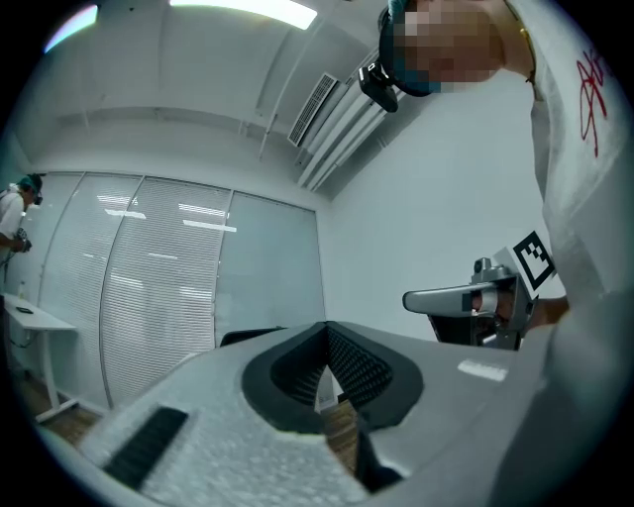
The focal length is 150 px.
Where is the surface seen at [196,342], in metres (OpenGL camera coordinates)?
(-1.064, -0.777, -0.931)

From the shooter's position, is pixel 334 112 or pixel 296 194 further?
pixel 296 194

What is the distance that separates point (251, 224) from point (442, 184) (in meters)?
1.938

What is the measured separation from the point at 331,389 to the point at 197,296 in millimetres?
1701

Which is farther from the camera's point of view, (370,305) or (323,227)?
(323,227)

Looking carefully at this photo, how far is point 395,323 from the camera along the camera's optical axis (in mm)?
1190

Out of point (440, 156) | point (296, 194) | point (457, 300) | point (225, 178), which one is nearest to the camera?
point (457, 300)

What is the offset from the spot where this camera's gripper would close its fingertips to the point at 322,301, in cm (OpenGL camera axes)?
(0.1, -54.9, -161.3)

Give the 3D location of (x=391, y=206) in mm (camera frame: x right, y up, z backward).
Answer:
(724, 463, -1429)

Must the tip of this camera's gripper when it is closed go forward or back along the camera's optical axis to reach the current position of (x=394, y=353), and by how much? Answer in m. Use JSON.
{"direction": "back", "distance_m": 0.047}

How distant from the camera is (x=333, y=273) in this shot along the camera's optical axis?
1939mm

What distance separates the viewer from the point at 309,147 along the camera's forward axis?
67.60 inches

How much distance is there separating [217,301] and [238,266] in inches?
15.16

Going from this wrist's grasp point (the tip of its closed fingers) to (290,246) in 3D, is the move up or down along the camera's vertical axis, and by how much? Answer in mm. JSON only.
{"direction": "up", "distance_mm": 114}

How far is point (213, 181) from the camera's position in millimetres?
1489

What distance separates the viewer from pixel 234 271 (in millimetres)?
1331

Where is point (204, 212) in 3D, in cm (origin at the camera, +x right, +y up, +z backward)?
(-126.6, 41.9, -134.7)

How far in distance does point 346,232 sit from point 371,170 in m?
0.864

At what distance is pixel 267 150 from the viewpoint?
2.118m

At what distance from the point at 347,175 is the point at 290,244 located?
1352 millimetres

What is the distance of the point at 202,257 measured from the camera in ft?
3.958

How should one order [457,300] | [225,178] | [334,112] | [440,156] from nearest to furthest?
[457,300] < [440,156] < [334,112] < [225,178]

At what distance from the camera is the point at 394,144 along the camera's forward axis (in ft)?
4.744

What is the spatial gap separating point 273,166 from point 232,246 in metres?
1.426

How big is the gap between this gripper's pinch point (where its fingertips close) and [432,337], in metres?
1.307

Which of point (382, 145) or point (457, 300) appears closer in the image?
point (457, 300)

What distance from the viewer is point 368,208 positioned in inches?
66.62
